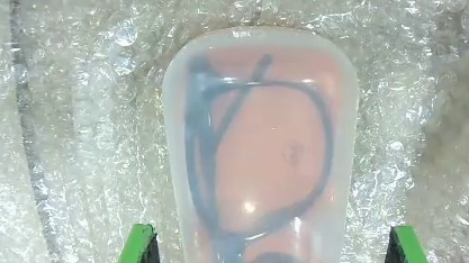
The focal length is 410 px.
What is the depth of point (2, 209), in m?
0.157
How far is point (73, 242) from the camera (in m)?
0.169
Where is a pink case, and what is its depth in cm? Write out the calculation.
Pixel: (260, 195)
Endpoints: (176, 203), (346, 203)
Size in pixels = 346 - 176 = 170 px
True size ≈ 6.4 cm
Depth = focal length × true size / size in pixels = 410 × 6.4 / 170 = 15.4 cm
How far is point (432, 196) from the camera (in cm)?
16.9
